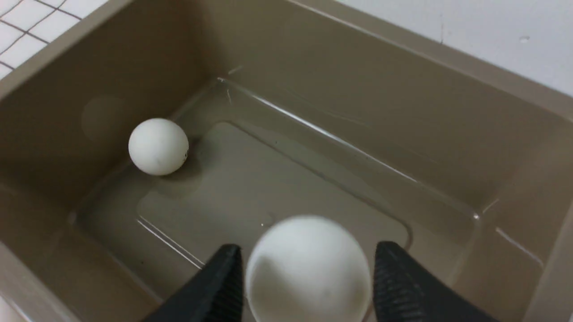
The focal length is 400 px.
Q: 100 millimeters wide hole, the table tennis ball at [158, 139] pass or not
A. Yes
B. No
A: A
